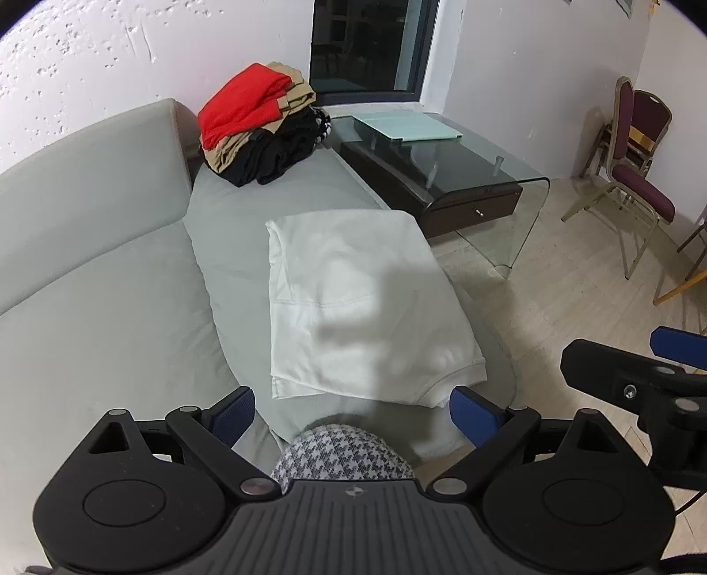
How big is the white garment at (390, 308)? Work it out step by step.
Physical size: about 22.1 cm
Opposite edges: (270, 312), (460, 306)
Apparent size = sqrt((460 - 270)^2 + (312 - 306)^2) = 190 px
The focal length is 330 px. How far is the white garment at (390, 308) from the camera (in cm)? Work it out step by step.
Depth = focal length * physical size / apparent size = 330 * 22.1 / 190 = 38.4 cm
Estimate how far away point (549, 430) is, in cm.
8.0
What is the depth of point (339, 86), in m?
0.799
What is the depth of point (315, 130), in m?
0.507
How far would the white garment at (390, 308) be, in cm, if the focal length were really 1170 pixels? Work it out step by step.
Depth = focal length * physical size / apparent size = 1170 * 22.1 / 190 = 136.1 cm
